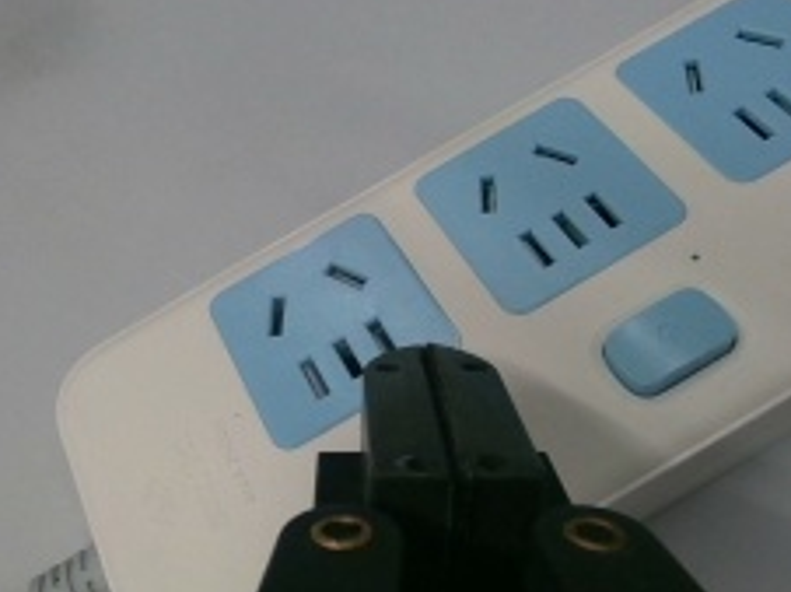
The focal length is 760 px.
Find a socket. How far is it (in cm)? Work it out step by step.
Location: (544, 201)
Endpoints: (462, 254), (629, 152)
Apparent size = √((629 - 462)² + (254 - 152)²) = 196 px
Physical size ≈ 3.3 cm
Depth = focal length · physical size / apparent size = 760 · 3.3 / 196 = 12.8 cm
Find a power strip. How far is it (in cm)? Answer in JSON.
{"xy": [761, 204], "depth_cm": 11.8}
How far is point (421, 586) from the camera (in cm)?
7.6
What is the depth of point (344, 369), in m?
0.12
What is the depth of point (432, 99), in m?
0.18
